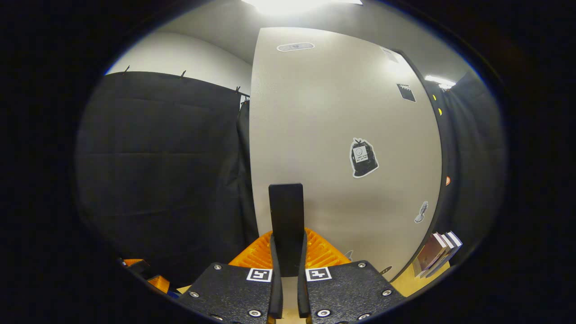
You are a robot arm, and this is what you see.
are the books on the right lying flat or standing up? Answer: standing up, leaning a bit
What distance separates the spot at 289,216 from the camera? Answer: about 0.127m
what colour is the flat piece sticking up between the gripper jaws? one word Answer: Black
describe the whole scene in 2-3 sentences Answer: A wide fisheye view over a black gripper with square markers on it, with a ridged orange piece behind the jaws. A large pale panel with a few stuck-on pictures fills the middle, including one of a dark bag. Dark curtains hang on both sides and some books sit at the lower right.
